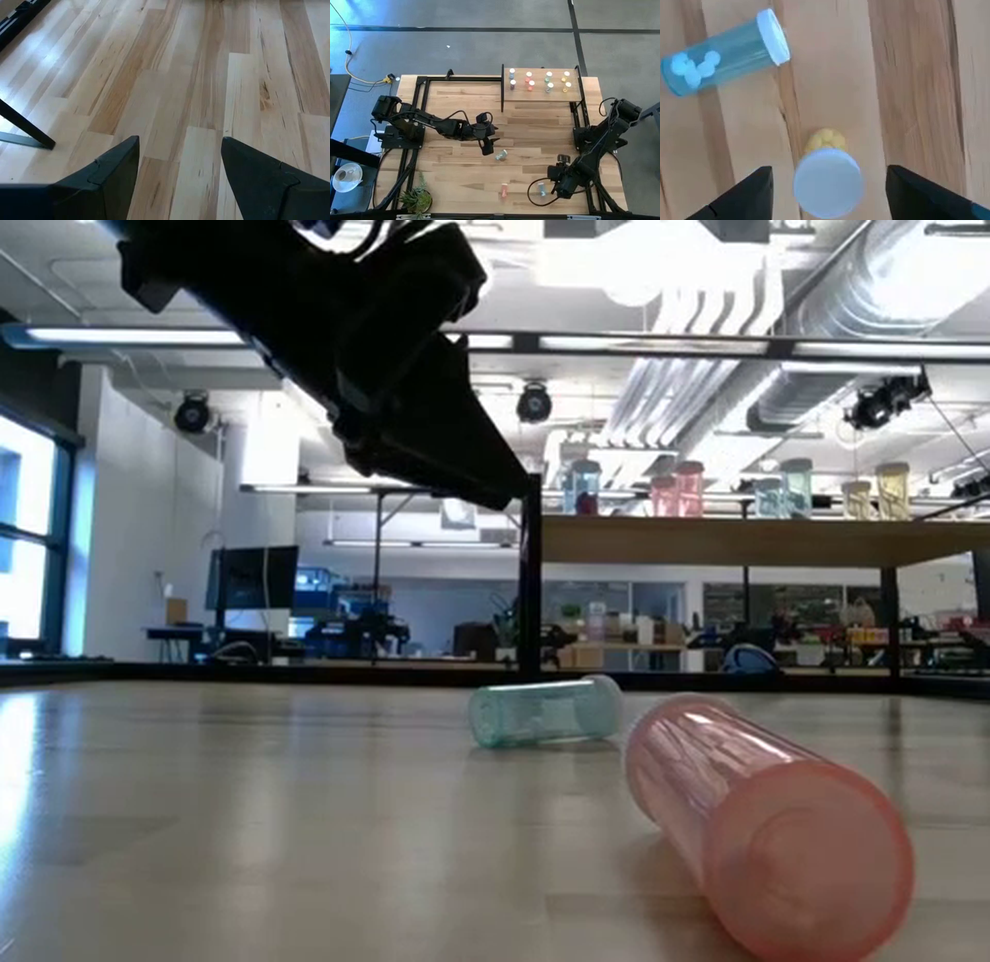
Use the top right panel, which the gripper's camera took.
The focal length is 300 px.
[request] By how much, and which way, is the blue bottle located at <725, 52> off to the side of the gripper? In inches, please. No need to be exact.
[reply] Left by 2 in
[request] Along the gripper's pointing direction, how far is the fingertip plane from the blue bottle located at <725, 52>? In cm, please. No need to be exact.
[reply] 6 cm
